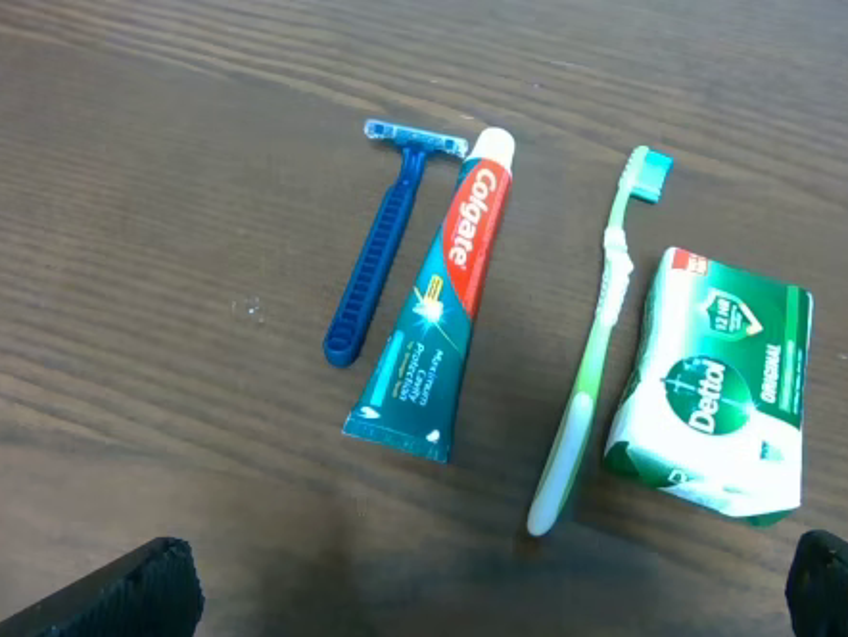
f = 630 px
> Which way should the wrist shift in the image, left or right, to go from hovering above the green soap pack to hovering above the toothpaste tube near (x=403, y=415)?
left
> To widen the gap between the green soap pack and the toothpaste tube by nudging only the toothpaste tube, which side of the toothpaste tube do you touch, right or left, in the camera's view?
right
